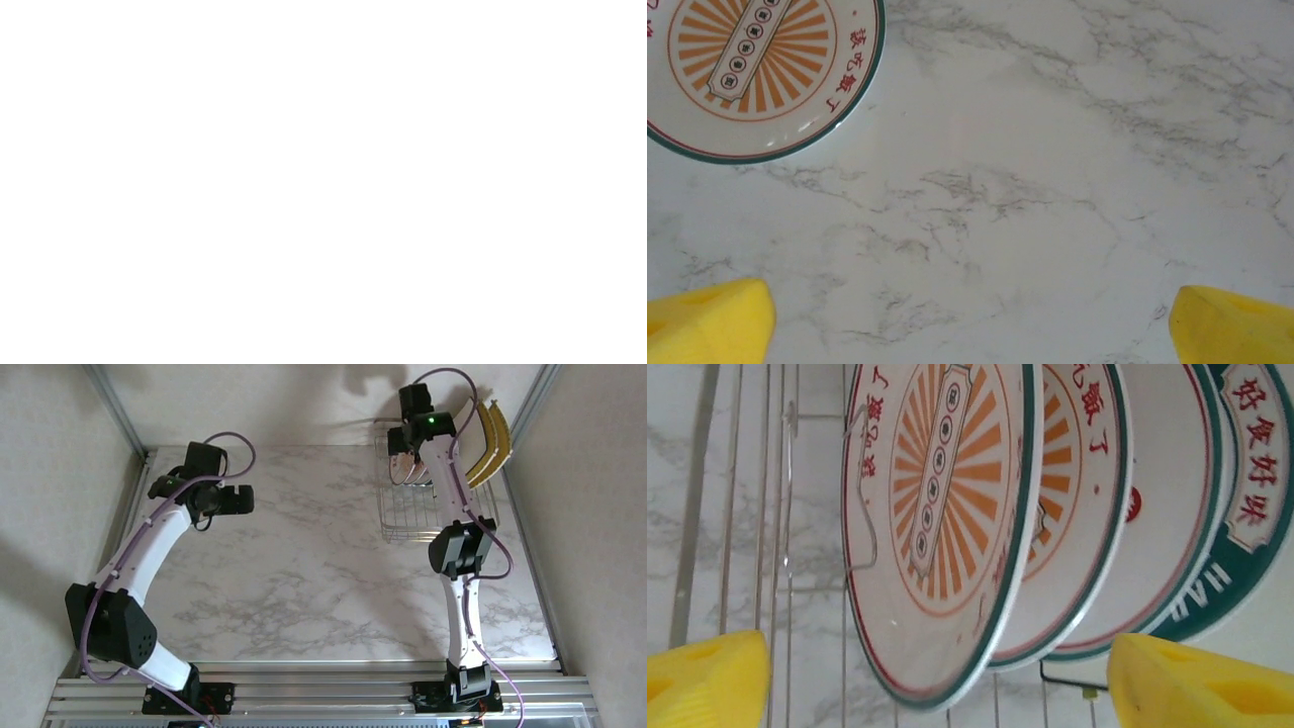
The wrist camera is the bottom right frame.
Relative to the jaws and in their own frame, the green-banded plate @ (x=1250, y=470) is 124 mm right, 4 mm up and 92 mm forward.
